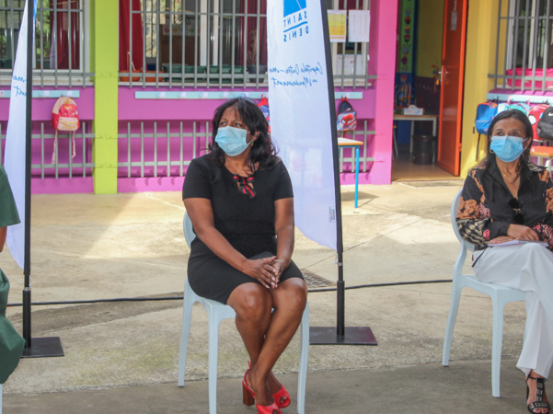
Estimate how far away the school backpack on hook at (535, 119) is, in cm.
800.8
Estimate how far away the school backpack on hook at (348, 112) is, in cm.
827.3
